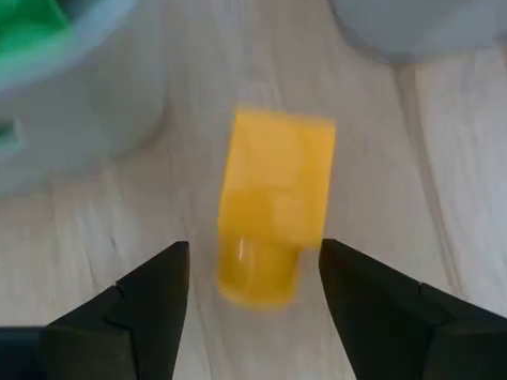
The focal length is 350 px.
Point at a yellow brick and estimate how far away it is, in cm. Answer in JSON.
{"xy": [274, 209], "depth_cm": 9.6}
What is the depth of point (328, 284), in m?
0.10
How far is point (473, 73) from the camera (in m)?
0.14
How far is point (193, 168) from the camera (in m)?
0.13
